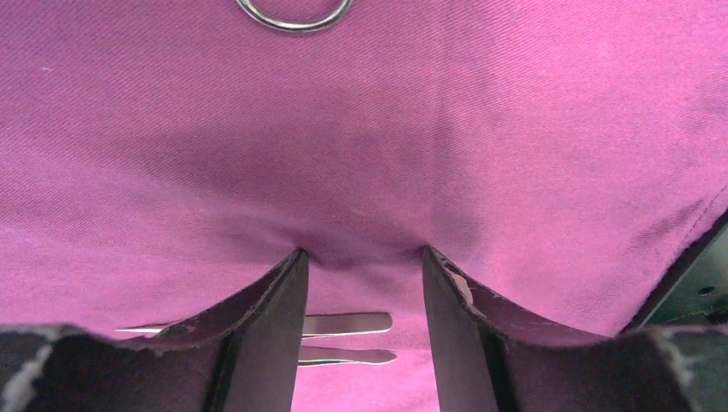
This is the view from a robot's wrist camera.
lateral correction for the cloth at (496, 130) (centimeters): right: 4
